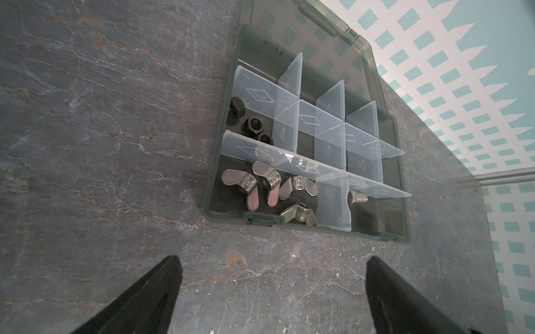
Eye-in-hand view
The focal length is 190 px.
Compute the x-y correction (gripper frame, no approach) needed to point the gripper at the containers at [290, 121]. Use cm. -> The gripper should go 2.5 cm to the right and 3.1 cm up.
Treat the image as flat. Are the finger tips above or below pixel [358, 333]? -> In the image, the finger tips are above pixel [358, 333].
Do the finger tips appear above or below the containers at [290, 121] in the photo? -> The finger tips appear below the containers at [290, 121] in the photo.
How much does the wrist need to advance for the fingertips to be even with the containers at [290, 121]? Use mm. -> 145 mm in the pointing direction.
